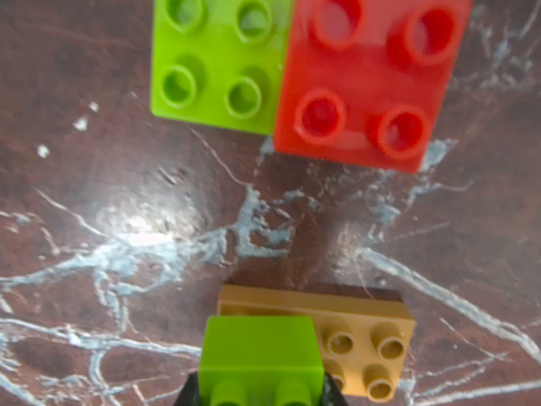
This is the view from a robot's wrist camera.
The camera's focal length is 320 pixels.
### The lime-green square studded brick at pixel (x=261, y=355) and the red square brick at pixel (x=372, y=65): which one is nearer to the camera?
the red square brick

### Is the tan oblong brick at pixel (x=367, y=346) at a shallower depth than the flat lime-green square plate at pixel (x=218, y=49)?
no

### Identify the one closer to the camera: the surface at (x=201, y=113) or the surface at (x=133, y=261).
the surface at (x=201, y=113)

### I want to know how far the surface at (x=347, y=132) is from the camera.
65 millimeters

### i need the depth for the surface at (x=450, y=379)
124 millimeters

